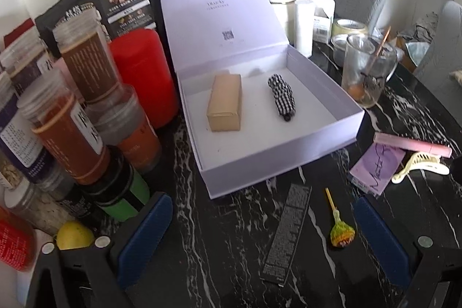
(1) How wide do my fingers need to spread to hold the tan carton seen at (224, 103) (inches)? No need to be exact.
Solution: 2
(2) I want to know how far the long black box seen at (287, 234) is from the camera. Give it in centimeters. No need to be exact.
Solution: 21
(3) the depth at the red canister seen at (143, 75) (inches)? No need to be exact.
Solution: 11
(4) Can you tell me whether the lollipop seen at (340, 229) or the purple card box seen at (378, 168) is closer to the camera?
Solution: lollipop
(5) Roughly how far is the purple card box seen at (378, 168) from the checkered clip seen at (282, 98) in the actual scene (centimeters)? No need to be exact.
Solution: 18
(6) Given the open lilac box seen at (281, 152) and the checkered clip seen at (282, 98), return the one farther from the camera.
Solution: checkered clip
